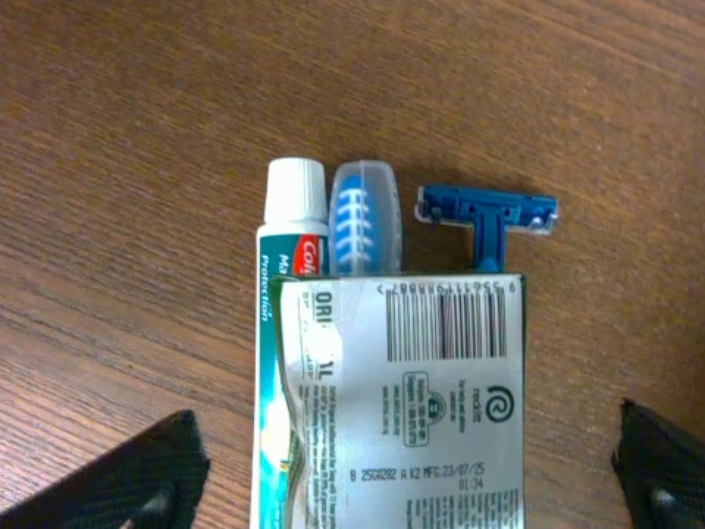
Q: Along the approach axis only, how far from the fingertips to the blue razor near column 491, row 210? No need to be exact.
A: Something like 7 centimeters.
Q: is the gripper right of the blue razor near column 491, row 210
(Y/N)
A: N
Q: In the camera on the hand, the blue razor near column 491, row 210 is how much up or down from the gripper center line? No need to be exact.
A: That's 2 centimeters up, gripper frame.
